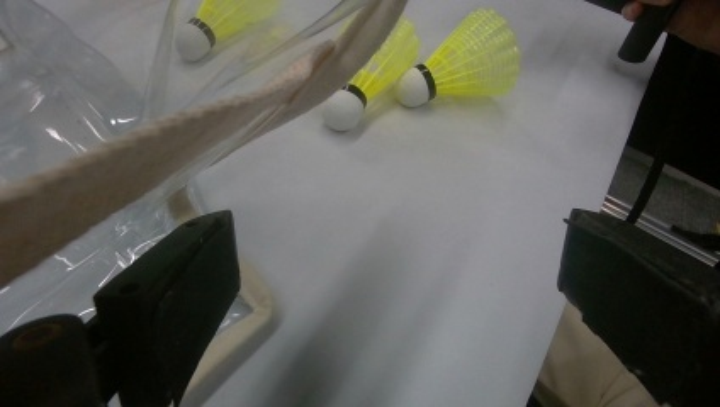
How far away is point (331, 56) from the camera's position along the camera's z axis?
0.10 m

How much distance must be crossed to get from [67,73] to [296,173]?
167mm

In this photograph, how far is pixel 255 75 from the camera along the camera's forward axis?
0.27m

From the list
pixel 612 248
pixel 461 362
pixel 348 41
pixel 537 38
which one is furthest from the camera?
pixel 537 38

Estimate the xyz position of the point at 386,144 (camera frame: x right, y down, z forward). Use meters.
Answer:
(0.018, -0.037, 0.238)

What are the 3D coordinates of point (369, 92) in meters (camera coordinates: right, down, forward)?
(0.007, -0.071, 0.236)

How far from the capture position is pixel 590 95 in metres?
0.32

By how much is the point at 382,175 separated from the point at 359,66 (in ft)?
0.39

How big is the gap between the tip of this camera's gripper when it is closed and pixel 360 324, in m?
0.07

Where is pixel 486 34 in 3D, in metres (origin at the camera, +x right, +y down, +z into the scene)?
(0.086, -0.113, 0.247)

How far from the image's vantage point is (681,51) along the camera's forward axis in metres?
0.40

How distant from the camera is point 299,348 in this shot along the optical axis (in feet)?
0.49

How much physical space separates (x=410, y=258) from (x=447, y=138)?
0.342 feet

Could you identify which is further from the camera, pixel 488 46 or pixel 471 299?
pixel 488 46

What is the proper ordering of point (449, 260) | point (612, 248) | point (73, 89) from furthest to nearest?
1. point (73, 89)
2. point (449, 260)
3. point (612, 248)

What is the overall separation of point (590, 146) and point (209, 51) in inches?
11.28

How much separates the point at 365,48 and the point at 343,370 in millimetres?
119

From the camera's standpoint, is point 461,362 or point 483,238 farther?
point 483,238

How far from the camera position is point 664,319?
0.197 ft

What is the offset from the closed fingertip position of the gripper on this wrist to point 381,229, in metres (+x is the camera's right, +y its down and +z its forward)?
(0.001, 0.008, 0.082)

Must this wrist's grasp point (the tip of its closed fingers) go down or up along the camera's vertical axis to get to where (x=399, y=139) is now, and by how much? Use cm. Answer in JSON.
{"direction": "up", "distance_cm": 4.8}

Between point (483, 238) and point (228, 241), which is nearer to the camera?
point (228, 241)

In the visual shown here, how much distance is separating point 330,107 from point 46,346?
0.19m

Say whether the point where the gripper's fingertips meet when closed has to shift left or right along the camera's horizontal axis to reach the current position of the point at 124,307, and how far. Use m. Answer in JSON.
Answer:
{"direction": "left", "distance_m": 0.048}

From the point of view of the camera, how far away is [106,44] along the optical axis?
10.45 inches

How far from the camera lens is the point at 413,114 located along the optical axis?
10.37 inches

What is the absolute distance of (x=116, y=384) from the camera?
0.06m
